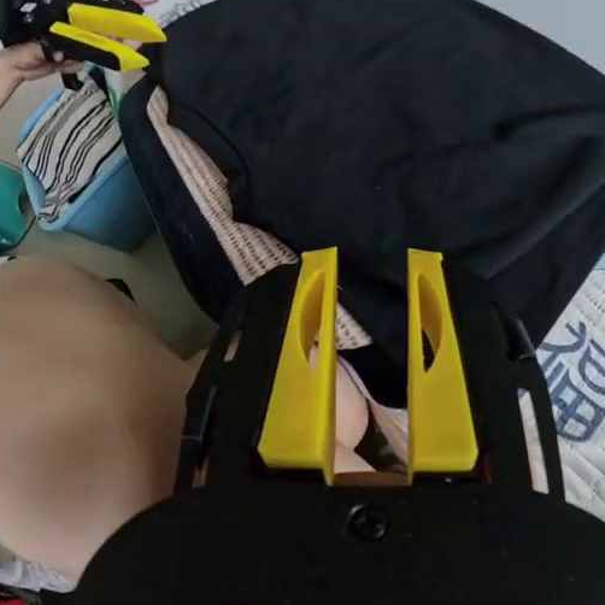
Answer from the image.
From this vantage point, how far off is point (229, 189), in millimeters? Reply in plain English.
Its depth is about 369mm.

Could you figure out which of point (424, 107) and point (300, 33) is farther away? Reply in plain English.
Point (300, 33), I'd say.

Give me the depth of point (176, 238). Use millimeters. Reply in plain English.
Approximately 392mm.

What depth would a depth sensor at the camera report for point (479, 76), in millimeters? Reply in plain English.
Approximately 330mm.

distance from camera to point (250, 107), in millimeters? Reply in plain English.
I'd say 390mm.

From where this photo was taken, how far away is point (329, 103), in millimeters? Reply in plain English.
Looks like 363mm.

